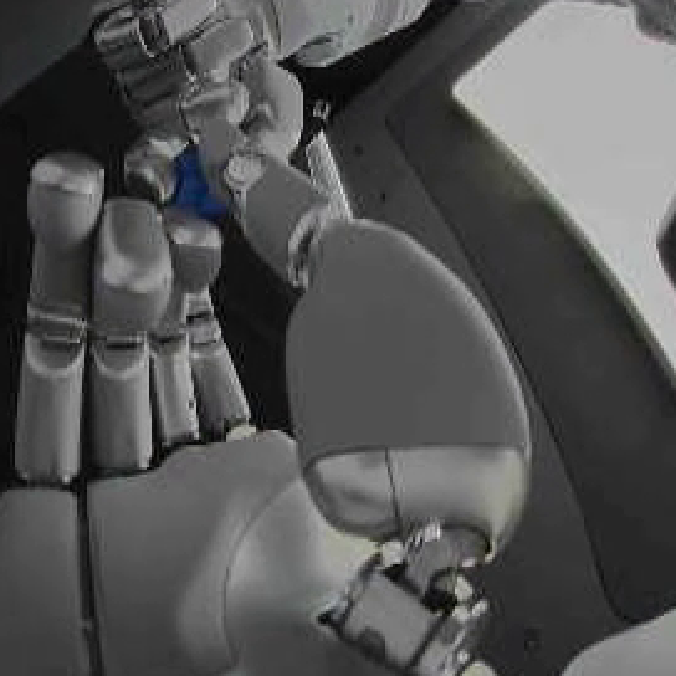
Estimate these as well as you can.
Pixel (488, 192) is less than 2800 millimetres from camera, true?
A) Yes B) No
A
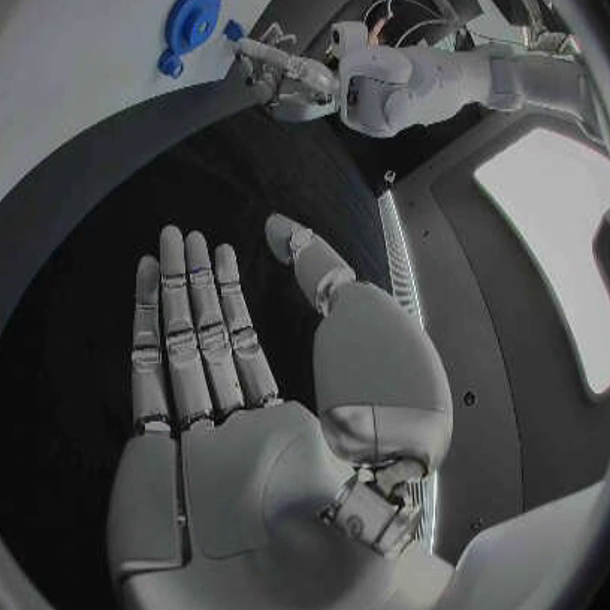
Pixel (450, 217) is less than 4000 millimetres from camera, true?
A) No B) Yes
B
